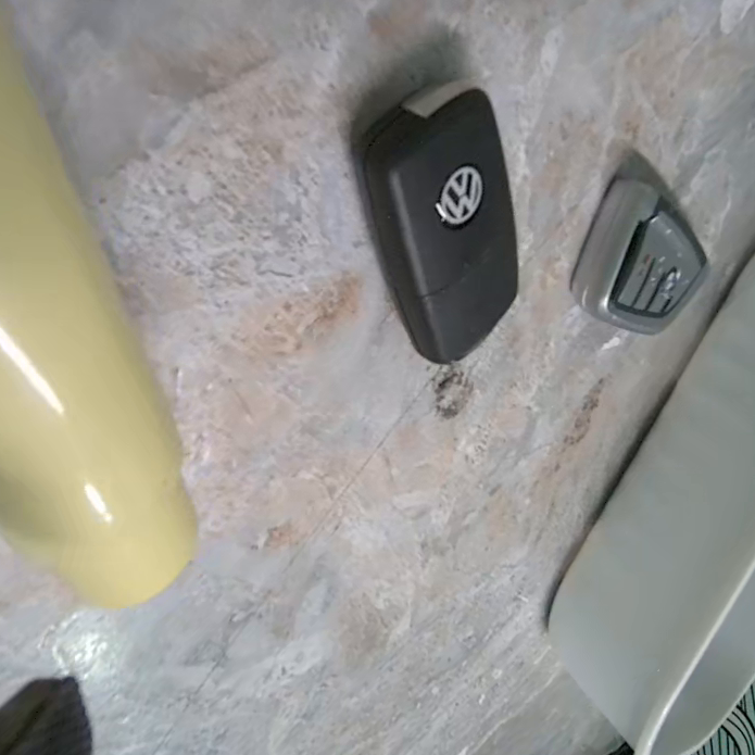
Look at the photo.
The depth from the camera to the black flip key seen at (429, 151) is 14.7 centimeters.
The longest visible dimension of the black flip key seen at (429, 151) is 6.2 centimeters.
